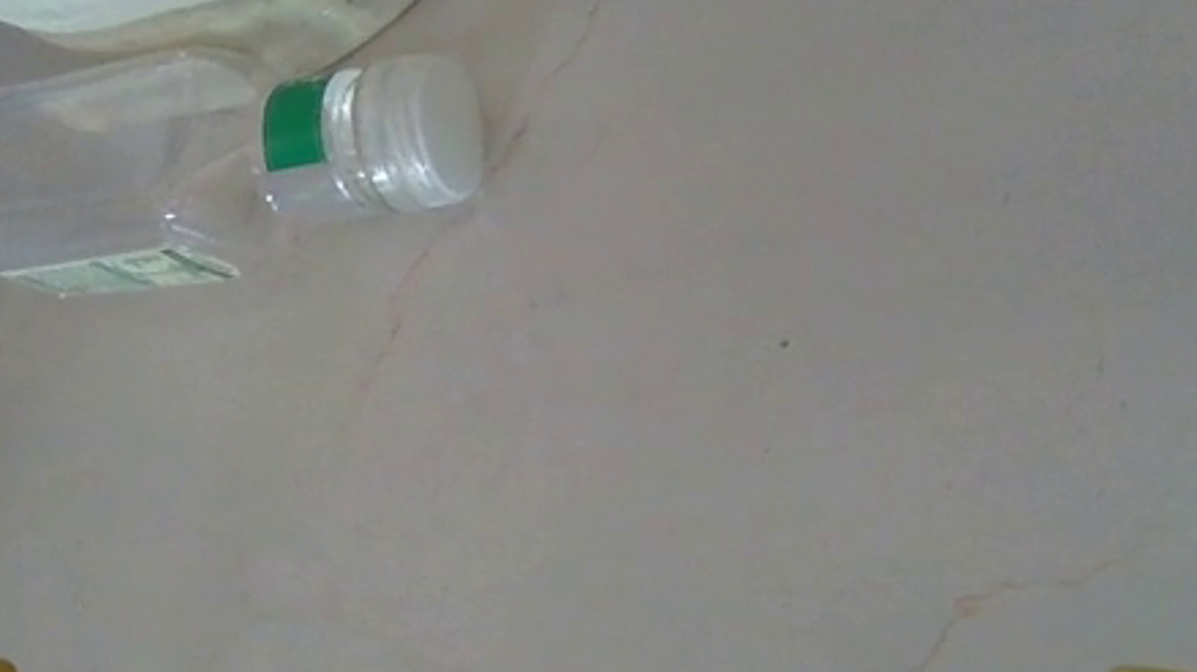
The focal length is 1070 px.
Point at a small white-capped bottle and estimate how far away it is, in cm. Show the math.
Location: (210, 175)
Opposite edges: (200, 50), (222, 277)
Size in pixels = sqrt((222 - 200)^2 + (277 - 50)^2) = 228 px
True size ≈ 6.4 cm
Depth = focal length * true size / size in pixels = 1070 * 6.4 / 228 = 30.0 cm
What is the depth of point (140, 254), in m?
0.300
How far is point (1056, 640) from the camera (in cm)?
20.2
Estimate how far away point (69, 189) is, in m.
0.302
